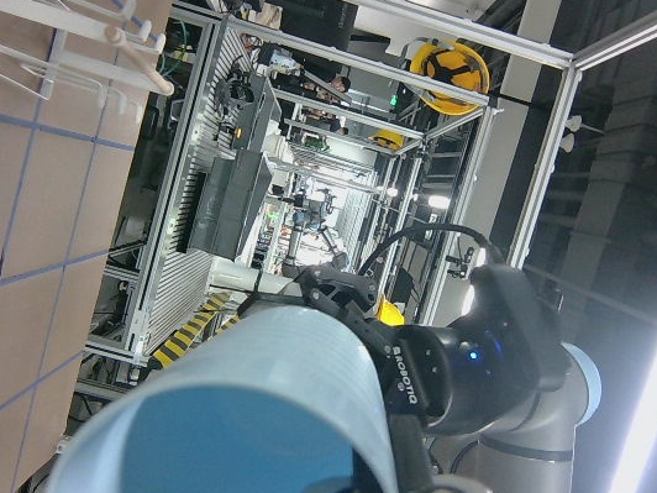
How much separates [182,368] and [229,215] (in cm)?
193.1

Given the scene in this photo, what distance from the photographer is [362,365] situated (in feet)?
0.572

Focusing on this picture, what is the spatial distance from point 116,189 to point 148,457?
1.176 m

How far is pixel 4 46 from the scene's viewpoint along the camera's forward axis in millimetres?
709

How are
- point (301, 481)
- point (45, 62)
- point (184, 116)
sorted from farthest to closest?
point (184, 116), point (45, 62), point (301, 481)

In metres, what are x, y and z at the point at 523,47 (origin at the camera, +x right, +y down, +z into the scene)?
(0.435, -0.445, 1.274)

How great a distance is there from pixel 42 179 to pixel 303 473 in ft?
2.820

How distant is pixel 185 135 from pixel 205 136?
0.614ft

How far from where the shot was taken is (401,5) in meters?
1.241

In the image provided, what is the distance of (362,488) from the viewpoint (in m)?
0.117

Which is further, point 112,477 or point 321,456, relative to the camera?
point 321,456

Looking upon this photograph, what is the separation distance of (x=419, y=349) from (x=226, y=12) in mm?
1746

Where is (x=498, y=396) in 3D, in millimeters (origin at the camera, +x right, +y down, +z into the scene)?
(111, 98, 372)

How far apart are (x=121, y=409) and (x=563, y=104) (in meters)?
1.342

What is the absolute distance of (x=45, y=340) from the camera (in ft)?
3.620

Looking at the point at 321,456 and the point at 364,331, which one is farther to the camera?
the point at 364,331

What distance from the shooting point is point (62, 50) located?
83.1 cm

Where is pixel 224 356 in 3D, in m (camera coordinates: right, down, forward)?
(-0.025, 0.027, 0.140)

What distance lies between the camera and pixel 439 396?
0.368 m

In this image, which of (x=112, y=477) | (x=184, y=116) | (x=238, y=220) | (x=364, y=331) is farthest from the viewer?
(x=238, y=220)

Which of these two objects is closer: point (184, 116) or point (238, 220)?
point (184, 116)

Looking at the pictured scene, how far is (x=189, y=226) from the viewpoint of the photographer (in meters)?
2.042

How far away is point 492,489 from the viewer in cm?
44.2
